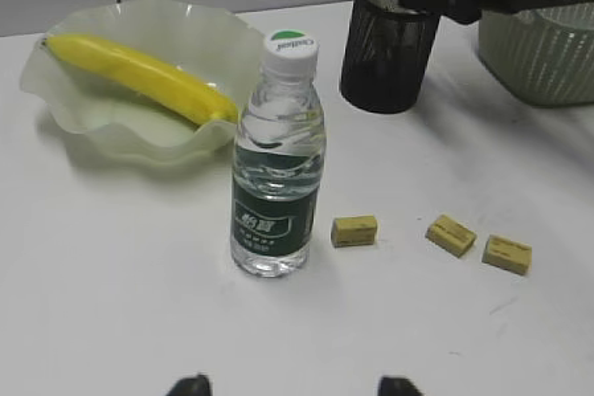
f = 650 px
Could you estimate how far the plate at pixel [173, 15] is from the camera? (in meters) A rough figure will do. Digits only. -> 0.61
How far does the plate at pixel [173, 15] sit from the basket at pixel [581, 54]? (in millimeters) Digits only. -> 372
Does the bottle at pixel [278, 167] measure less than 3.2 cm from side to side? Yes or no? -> no
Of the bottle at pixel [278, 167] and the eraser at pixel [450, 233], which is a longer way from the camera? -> eraser
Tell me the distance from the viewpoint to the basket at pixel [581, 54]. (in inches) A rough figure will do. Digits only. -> 23
